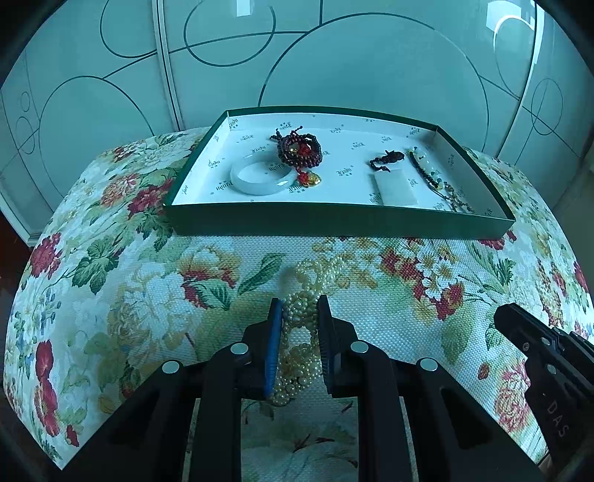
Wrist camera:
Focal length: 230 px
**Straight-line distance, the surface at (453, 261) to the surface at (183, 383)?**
20.9 cm

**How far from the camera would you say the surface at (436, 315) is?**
14.0 cm

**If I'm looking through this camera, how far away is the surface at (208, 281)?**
15.5 cm

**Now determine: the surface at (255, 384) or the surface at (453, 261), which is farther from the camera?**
the surface at (453, 261)

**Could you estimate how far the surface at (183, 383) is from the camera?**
6.0 cm

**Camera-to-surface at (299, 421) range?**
10.2 cm

